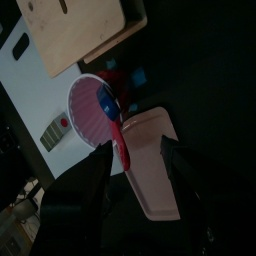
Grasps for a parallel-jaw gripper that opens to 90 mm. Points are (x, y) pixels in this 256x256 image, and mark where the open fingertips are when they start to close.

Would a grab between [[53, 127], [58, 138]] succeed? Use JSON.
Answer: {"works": false, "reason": "too_narrow"}

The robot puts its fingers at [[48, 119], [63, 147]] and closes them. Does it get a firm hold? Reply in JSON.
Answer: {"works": true}

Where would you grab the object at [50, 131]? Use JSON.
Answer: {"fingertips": [[50, 119], [65, 141]]}

